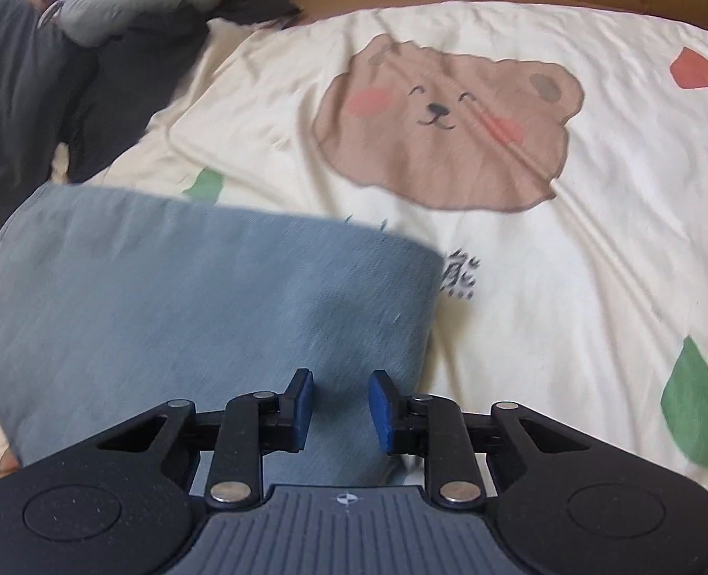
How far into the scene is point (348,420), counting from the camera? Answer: 0.147 m
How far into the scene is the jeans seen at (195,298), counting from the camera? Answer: 0.232 m
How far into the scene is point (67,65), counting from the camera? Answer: 0.409 m
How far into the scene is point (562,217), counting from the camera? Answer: 0.194 m
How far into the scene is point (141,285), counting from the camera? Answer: 0.254 m
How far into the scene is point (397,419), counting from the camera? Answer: 0.097 m
